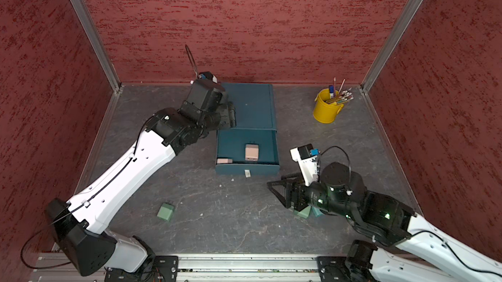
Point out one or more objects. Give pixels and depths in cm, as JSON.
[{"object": "pens in cup", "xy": [340, 95], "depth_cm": 97.2}, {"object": "yellow pen cup", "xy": [325, 112], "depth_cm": 105.9}, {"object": "green plug", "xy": [166, 212], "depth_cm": 84.2}]
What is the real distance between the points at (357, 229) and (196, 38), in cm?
85.8
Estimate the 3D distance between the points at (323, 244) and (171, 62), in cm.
91.0
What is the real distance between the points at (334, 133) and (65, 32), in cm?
106.8
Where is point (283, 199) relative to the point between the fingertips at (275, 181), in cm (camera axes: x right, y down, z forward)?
0.9, 2.5, -6.3
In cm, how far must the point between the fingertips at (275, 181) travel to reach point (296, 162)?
10.2
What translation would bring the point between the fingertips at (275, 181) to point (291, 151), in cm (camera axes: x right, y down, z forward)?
3.1, -8.8, -5.6
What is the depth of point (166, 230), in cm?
83.0
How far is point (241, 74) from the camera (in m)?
1.235
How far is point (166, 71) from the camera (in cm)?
121.4
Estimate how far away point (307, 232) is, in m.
0.830
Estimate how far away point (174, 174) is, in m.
0.945
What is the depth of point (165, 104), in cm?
115.8
